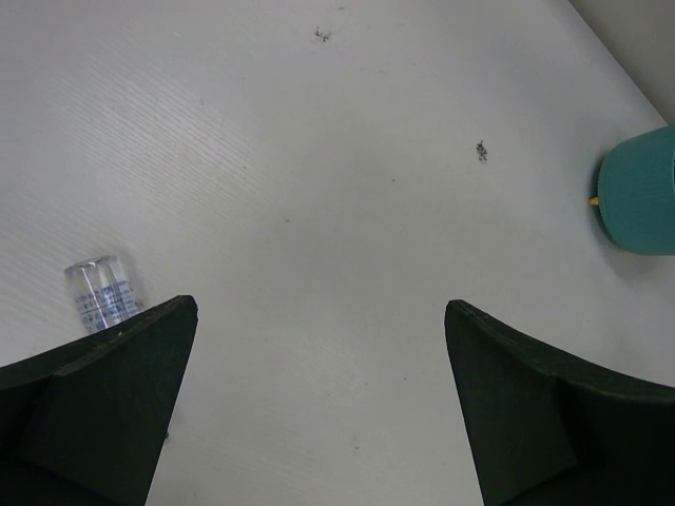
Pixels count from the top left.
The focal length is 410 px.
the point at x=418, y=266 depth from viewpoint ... 386 mm.
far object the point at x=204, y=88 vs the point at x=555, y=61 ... The point at x=555, y=61.
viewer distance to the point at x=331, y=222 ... 352 mm.
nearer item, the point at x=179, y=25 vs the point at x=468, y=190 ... The point at x=179, y=25.
